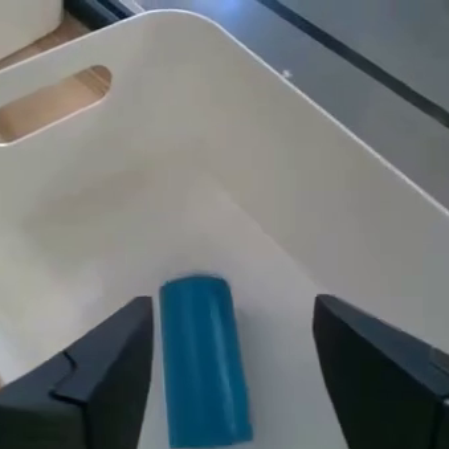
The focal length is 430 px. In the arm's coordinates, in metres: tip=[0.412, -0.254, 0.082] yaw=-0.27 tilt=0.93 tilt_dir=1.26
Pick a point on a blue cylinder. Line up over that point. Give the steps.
Blue cylinder: pixel (203, 363)
Going straight down, the gripper lands at: (217, 377)
Offset right in the picture ≈ -0.005 m
Offset up in the picture ≈ 0.005 m
Picture right, in the arm's axes = (cos(yaw), sin(yaw)) = (cos(-0.27), sin(-0.27)) = (0.964, -0.267)
Picture up, in the arm's axes = (-sin(yaw), cos(yaw)) = (0.267, 0.964)
Move = offset right × picture right + offset up × picture up = -0.005 × (0.964, -0.267) + 0.005 × (0.267, 0.964) = (-0.003, 0.006) m
Target = tip + move = (0.412, -0.254) + (-0.003, 0.006) = (0.409, -0.248) m
Length of the move = √((-0.003)² + 0.006²) = 0.007 m
Lined up to begin with (within 0.02 m)? 0.007 < 0.02, so yes
